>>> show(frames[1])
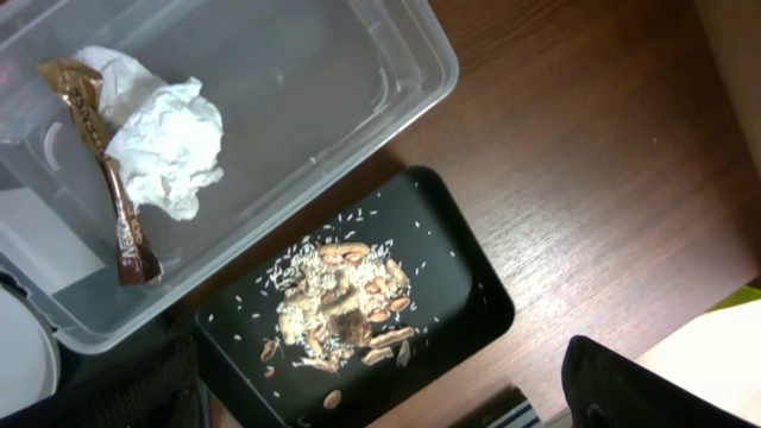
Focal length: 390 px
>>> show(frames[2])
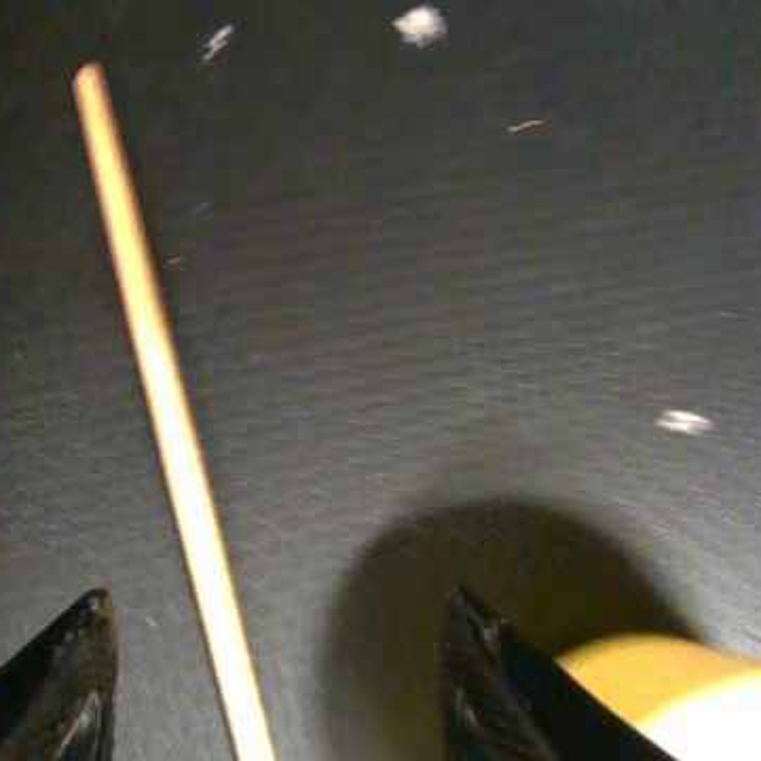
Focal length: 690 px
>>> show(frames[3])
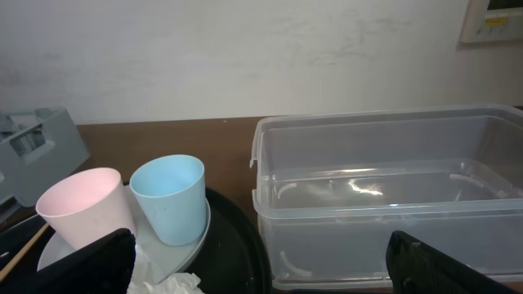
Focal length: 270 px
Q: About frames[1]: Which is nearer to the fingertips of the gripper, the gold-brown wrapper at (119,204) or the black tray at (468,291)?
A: the gold-brown wrapper
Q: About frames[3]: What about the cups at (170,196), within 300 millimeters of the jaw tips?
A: yes
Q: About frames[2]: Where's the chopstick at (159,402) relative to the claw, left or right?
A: left
